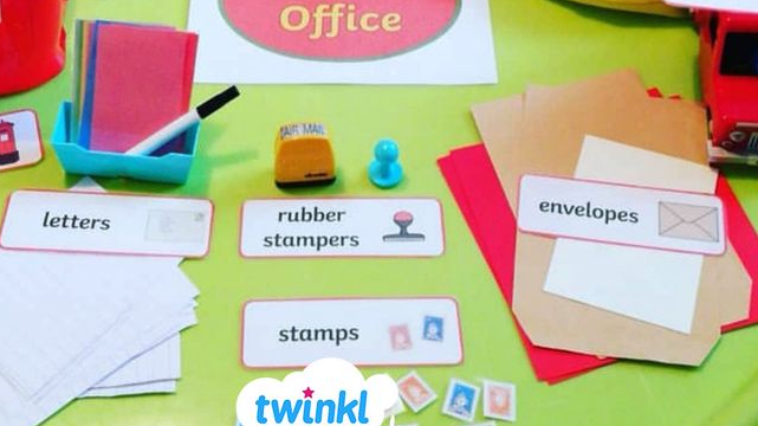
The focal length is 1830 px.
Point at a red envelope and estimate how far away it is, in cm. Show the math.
Position in the image: (501, 249)
Endpoints: (457, 149), (565, 379)
Size in the image = sqrt((565 - 457)^2 + (379 - 149)^2) = 254 px
Real size: about 22.3 cm
Depth = focal length * real size / size in the image = 1830 * 22.3 / 254 = 160.7 cm
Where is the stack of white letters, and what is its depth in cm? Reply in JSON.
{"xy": [58, 333], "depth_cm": 151.8}
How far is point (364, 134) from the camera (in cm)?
167.7
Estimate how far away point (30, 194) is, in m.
1.622
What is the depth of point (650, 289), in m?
1.548
